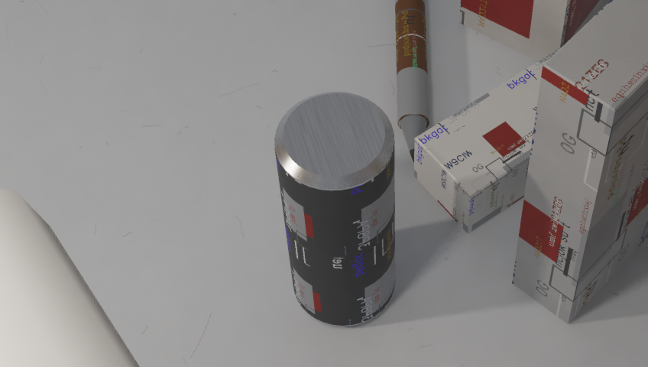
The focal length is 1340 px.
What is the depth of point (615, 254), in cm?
67.1
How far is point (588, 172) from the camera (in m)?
0.573
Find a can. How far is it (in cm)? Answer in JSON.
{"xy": [338, 206], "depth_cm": 58.7}
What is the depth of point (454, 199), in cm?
70.2
